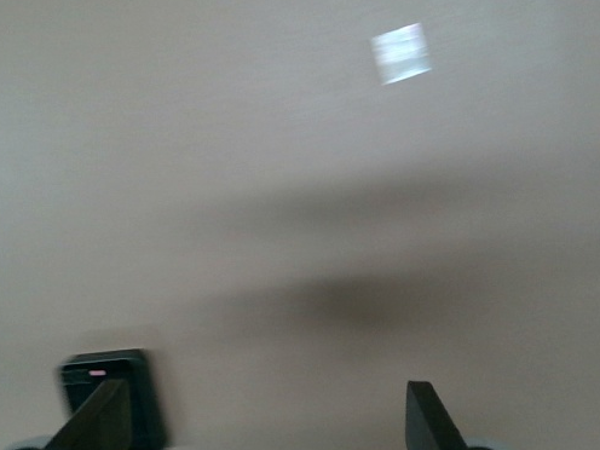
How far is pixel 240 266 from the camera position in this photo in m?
0.33

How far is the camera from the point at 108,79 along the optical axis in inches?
12.41

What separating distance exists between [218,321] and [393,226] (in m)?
0.14

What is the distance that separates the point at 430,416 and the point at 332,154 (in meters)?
0.20

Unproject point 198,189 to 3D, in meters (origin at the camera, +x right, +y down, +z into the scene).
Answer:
(-0.070, -0.025, 0.323)

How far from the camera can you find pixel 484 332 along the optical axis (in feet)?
1.03

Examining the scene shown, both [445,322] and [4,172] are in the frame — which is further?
[4,172]

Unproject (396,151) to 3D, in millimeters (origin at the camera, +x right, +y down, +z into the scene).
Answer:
(61, -46, 296)

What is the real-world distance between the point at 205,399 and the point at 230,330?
0.06m

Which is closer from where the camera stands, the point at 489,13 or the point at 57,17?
the point at 489,13

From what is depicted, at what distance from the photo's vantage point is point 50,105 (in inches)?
12.85

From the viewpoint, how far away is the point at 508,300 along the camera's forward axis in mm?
306

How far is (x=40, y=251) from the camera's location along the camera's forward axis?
35.5cm

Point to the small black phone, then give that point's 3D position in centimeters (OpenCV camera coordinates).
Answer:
[145, 405], at (-11.7, 13.7, 35.7)

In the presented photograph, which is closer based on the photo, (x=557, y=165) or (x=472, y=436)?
(x=557, y=165)

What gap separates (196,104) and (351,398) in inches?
9.16

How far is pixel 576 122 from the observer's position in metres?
0.28

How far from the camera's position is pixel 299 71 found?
0.29m
